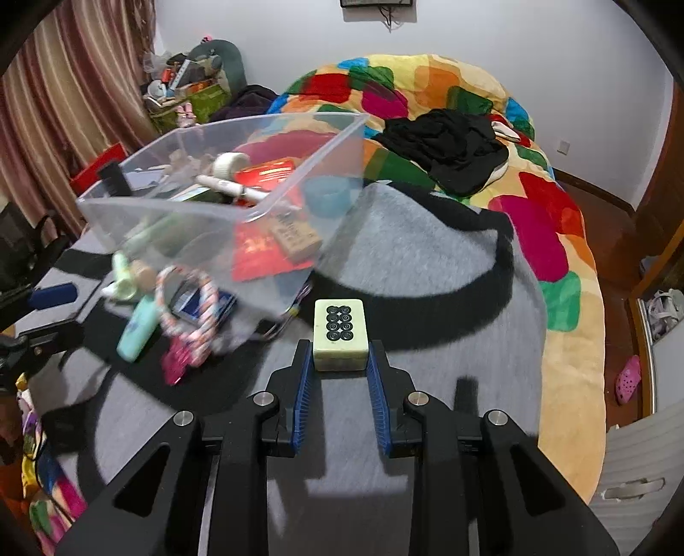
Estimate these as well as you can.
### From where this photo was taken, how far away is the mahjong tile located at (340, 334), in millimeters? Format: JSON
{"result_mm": 117}

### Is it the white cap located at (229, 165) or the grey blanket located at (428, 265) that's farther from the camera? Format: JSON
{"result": "white cap"}

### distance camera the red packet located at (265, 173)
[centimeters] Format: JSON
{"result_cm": 21.6}

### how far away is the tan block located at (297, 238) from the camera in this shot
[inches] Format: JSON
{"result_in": 5.4}

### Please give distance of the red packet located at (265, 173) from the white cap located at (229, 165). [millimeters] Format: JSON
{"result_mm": 50}

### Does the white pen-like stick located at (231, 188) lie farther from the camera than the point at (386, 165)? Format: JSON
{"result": false}

